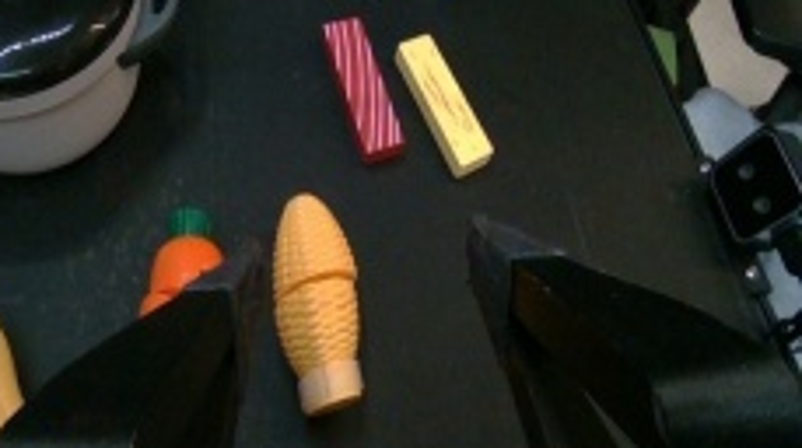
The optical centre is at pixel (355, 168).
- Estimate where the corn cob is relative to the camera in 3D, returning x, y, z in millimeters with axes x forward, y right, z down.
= [236, -15, 41]
